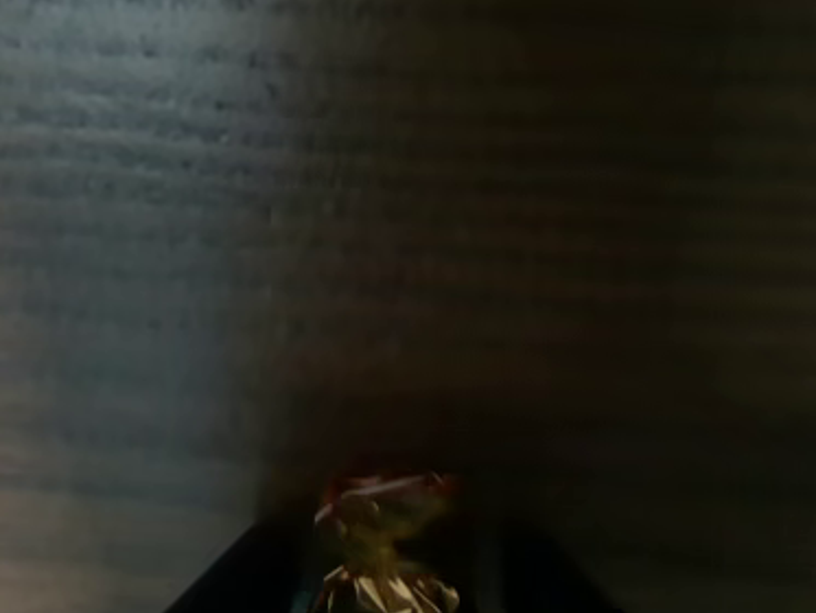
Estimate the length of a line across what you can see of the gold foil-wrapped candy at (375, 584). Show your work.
Actual size ≈ 1.6 cm
Edges: (324, 584), (467, 584)
Size in pixels = 467 - 324 = 143 px
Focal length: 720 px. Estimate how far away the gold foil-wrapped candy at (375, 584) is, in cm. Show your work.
Depth = focal length * actual size / size in pixels = 720 * 1.6 / 143 = 8.1 cm
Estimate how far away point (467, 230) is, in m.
0.07
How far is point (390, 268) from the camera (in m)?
0.08
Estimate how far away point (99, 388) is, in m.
0.08
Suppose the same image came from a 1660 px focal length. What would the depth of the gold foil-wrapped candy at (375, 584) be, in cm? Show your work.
Depth = focal length * actual size / size in pixels = 1660 * 1.6 / 143 = 18.6 cm
